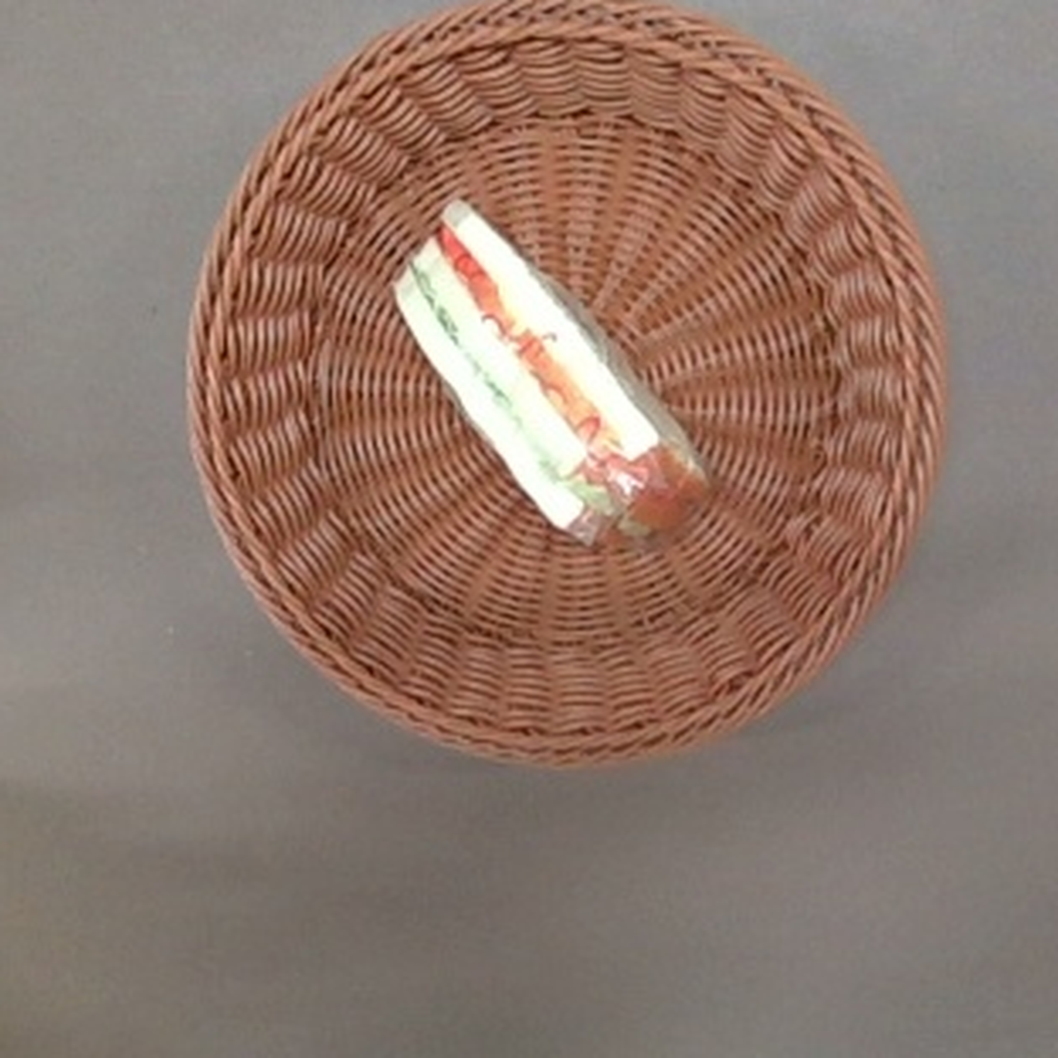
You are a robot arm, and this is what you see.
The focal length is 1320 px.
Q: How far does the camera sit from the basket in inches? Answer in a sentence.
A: The z-distance from the camera to the basket is 21.7 inches.
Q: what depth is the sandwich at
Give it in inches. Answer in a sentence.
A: Seen from the camera, the sandwich lies at a depth of 18.1 inches.
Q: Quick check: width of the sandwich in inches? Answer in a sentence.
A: The sandwich is roughly 2.2 inches across.
